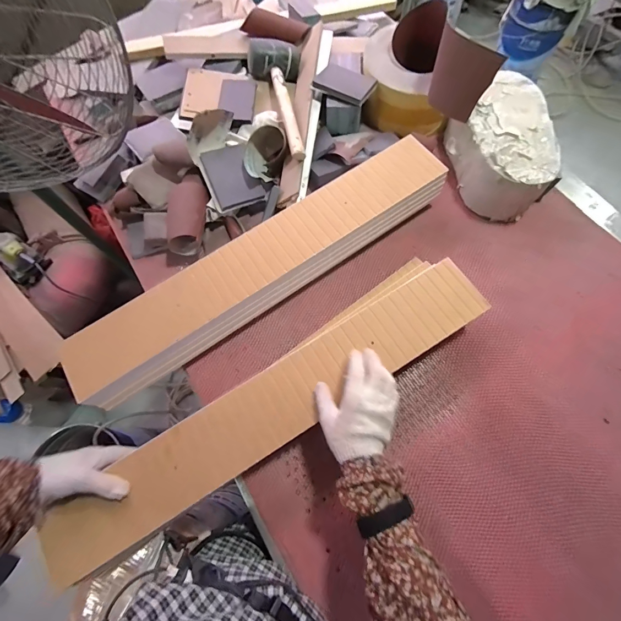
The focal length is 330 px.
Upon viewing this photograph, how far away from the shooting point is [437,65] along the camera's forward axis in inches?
24.22

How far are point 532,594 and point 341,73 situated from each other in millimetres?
998

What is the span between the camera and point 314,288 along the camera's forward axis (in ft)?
2.237

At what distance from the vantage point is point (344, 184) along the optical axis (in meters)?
0.625

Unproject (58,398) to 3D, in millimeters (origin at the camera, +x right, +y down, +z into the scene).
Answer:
(-978, 341, 1292)

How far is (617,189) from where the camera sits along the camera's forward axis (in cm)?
149.9

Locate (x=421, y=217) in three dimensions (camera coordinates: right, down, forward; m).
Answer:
(0.240, -0.202, 0.721)

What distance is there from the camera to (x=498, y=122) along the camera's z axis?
647mm

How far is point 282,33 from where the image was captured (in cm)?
76.4

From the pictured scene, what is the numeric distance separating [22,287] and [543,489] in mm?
1422

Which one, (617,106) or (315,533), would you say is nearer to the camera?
(315,533)

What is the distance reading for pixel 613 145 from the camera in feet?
4.868

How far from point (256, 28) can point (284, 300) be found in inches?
24.87

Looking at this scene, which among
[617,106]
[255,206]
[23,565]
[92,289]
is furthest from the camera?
[617,106]

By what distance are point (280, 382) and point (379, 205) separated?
0.365m

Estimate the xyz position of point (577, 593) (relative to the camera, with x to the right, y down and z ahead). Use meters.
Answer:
(0.401, 0.425, 0.499)

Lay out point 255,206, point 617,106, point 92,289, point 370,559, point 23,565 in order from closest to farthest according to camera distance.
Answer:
point 370,559, point 23,565, point 255,206, point 92,289, point 617,106

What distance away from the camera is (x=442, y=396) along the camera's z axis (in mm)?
602

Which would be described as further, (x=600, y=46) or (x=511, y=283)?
(x=600, y=46)

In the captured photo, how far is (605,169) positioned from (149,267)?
1.945m

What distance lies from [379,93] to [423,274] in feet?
1.477

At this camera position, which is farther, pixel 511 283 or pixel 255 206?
pixel 255 206

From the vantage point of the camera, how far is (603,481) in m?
0.530
